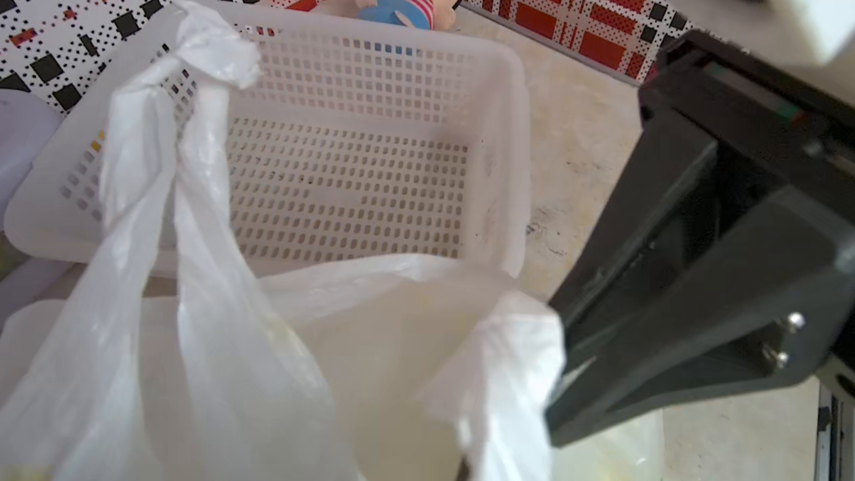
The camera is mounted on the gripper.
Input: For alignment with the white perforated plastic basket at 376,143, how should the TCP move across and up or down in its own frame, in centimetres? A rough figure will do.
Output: 13cm left, 9cm down.
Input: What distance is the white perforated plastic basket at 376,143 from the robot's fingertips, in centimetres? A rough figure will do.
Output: About 44cm.
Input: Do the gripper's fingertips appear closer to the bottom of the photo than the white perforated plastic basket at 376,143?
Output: Yes.
